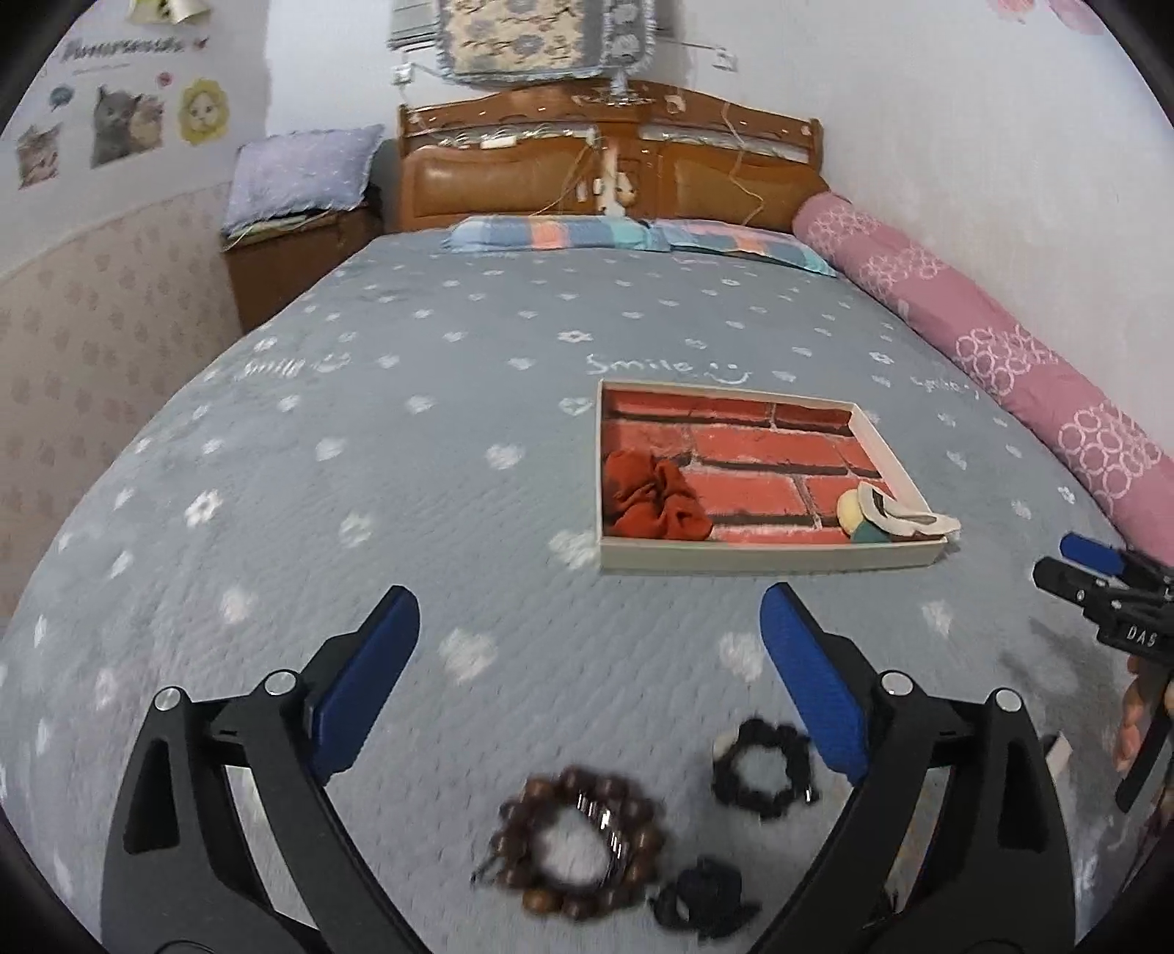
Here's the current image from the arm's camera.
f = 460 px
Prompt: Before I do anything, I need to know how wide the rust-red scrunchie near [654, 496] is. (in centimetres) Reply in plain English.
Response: The rust-red scrunchie near [654, 496] has a width of 7.8 centimetres.

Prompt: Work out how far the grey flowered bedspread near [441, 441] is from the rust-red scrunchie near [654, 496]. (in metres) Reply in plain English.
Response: The Euclidean distance from the grey flowered bedspread near [441, 441] to the rust-red scrunchie near [654, 496] measures 0.239 metres.

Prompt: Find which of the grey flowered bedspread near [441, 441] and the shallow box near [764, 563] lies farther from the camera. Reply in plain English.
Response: Out of the grey flowered bedspread near [441, 441] and the shallow box near [764, 563], the one further from the camera is the grey flowered bedspread.

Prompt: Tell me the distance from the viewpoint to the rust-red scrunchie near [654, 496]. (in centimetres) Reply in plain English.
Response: From where the picture was taken, the rust-red scrunchie near [654, 496] is about 35.7 centimetres away.

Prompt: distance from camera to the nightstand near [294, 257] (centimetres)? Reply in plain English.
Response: Relative to the camera, the nightstand near [294, 257] sits at a depth of 132.2 centimetres.

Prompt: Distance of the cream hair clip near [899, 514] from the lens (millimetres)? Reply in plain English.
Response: Relative to the camera, the cream hair clip near [899, 514] sits at a depth of 349 millimetres.

